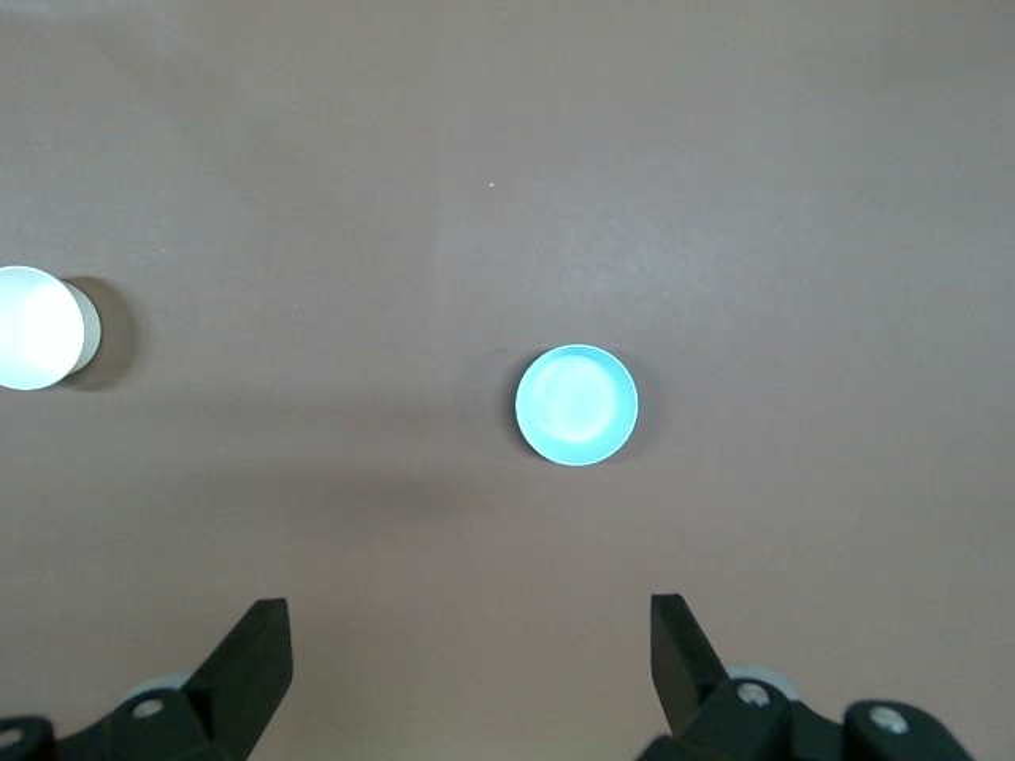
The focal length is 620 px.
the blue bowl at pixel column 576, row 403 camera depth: 0.641 m.
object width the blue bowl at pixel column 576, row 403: 0.121 m.
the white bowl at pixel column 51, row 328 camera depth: 0.614 m.
